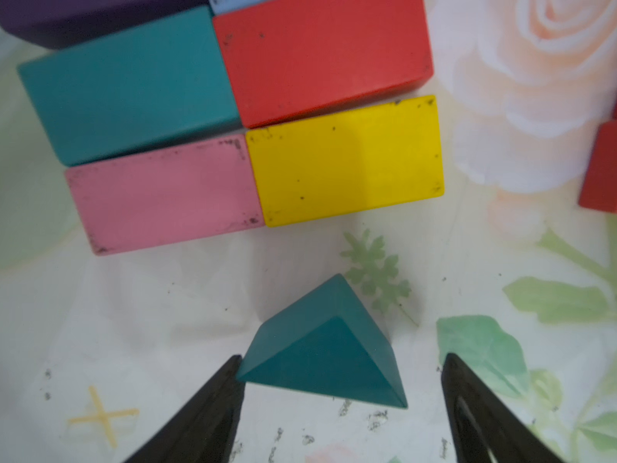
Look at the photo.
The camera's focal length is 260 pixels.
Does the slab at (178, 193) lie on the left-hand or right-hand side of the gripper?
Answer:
left
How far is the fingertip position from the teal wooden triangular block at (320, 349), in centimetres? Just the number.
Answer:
2.2
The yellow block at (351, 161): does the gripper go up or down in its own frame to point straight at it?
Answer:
up
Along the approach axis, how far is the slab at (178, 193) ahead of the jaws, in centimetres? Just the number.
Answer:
1.7
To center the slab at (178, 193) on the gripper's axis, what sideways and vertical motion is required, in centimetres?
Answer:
5.4 to the left, 5.8 up
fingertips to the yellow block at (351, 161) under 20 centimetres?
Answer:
Yes.
